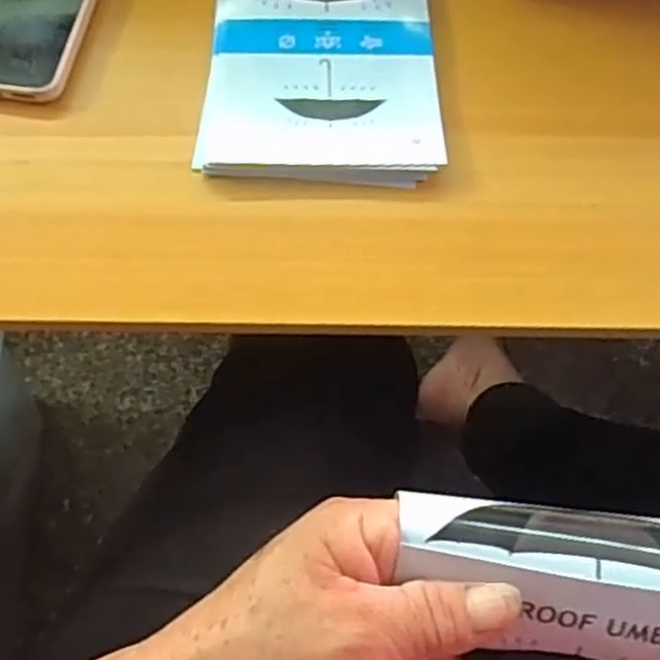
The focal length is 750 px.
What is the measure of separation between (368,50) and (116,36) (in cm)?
14.8

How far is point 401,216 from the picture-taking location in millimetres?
398

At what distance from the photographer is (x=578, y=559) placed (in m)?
0.228

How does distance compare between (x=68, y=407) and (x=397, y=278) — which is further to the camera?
(x=68, y=407)

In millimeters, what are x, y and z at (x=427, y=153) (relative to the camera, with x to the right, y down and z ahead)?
(51, -94, 397)

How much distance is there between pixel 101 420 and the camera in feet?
2.998

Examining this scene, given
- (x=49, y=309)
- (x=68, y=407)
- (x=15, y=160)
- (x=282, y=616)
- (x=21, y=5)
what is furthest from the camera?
(x=68, y=407)

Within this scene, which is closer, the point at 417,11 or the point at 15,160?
the point at 15,160

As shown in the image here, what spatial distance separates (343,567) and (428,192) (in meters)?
0.234

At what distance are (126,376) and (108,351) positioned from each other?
1.75 inches

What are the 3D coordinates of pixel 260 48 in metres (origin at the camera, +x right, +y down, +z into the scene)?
(-0.040, -0.162, 0.426)

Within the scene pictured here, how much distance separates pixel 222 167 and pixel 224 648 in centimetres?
25.4

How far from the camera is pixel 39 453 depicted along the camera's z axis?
0.891m

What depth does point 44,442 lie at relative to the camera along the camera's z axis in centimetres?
89.8

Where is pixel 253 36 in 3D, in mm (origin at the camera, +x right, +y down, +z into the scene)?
(-44, -169, 428)

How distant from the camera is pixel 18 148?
15.57 inches

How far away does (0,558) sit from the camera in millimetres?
843

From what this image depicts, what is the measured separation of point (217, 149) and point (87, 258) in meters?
0.089

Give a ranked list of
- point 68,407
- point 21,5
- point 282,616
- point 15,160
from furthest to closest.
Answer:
point 68,407
point 21,5
point 15,160
point 282,616

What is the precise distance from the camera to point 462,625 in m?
0.221

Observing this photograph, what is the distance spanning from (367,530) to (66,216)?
9.54 inches

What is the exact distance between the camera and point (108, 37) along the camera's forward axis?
1.415 feet

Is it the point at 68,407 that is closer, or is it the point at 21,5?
the point at 21,5
